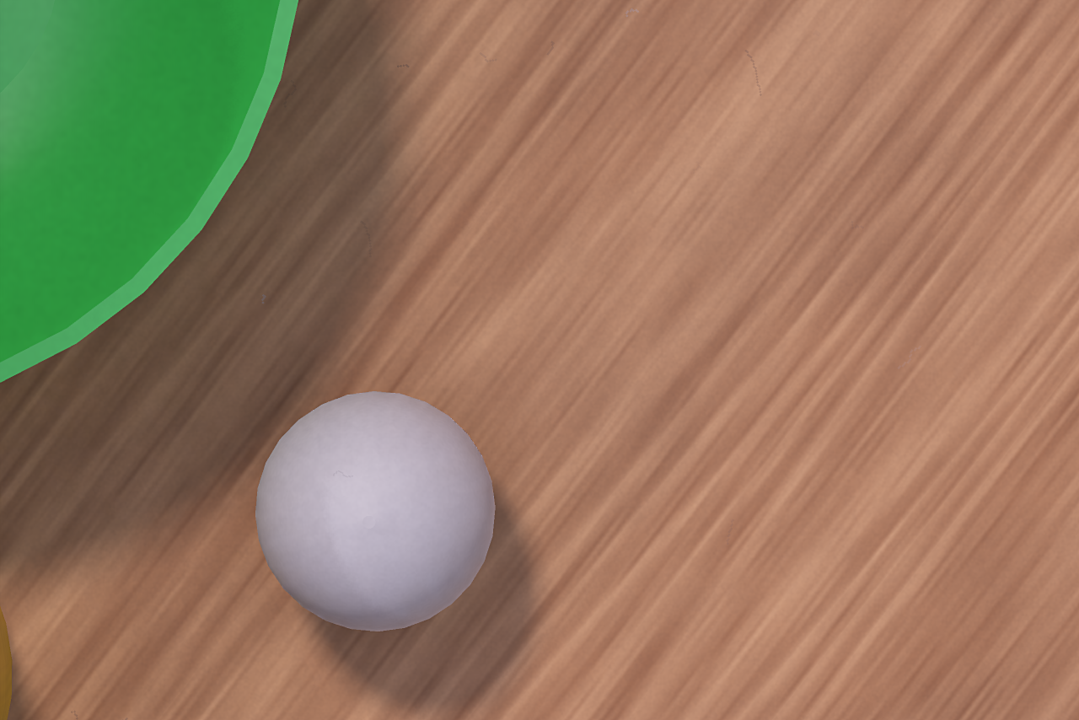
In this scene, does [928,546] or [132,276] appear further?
[928,546]

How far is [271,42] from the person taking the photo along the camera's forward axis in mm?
483

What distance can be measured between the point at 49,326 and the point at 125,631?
75mm

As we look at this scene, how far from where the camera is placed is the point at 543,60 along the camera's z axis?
53.7 centimetres

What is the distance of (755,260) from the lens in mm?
539

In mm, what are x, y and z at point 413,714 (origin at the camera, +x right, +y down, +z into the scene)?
(-24, 66, 542)

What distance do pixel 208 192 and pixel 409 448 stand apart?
0.06 metres

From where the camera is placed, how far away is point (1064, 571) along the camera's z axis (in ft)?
1.77

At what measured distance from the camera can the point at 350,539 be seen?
0.50 meters

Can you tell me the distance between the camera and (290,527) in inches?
19.79

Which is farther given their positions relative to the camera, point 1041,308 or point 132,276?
point 1041,308

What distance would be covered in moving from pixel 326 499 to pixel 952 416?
12.1 cm

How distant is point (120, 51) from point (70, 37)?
0.01 m

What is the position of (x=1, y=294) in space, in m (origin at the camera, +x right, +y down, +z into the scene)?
(-0.095, -0.012, 0.512)

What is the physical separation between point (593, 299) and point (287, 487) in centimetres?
7.2

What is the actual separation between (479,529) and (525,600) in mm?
36

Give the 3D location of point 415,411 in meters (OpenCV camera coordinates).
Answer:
(-0.022, 0.009, 0.510)

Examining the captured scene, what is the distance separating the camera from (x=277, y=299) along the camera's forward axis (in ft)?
1.77

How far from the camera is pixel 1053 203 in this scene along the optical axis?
0.54 meters

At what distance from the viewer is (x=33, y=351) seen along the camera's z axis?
1.590 feet

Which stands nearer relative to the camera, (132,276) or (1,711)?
(132,276)
